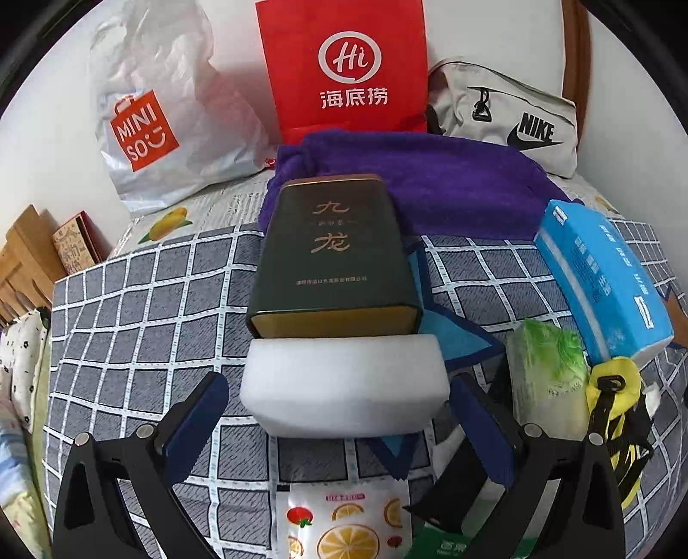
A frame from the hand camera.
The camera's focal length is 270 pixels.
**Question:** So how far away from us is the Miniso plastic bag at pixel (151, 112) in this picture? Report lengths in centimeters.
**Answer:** 18.6 centimeters

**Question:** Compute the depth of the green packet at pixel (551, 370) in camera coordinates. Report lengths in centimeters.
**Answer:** 9.8 centimeters

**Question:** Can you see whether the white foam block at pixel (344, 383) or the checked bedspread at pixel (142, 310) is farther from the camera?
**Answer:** the checked bedspread

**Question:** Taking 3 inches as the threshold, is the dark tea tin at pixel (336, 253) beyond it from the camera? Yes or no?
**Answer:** yes

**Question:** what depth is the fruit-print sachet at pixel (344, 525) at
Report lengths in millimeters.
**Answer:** 89 millimeters

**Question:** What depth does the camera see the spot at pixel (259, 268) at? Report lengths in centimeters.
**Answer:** 12.7 centimeters

